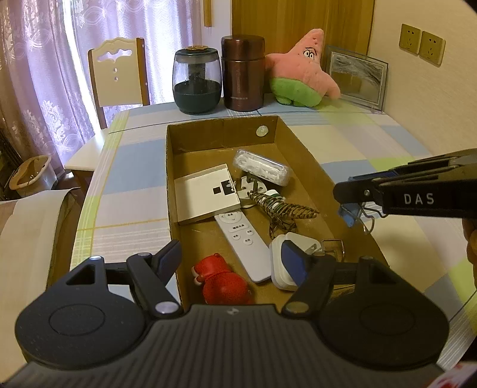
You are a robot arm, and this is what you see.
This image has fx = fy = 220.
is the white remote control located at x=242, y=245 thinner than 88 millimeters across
Yes.
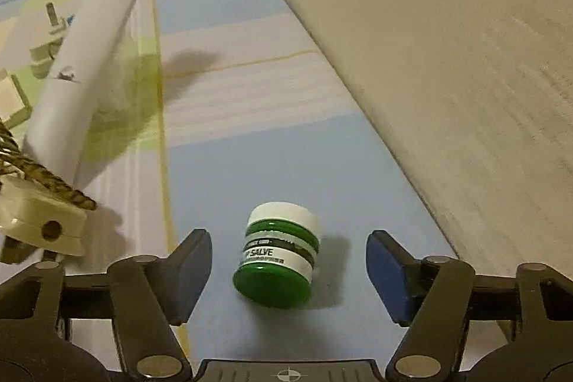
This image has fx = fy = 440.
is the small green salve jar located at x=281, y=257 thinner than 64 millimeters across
Yes.
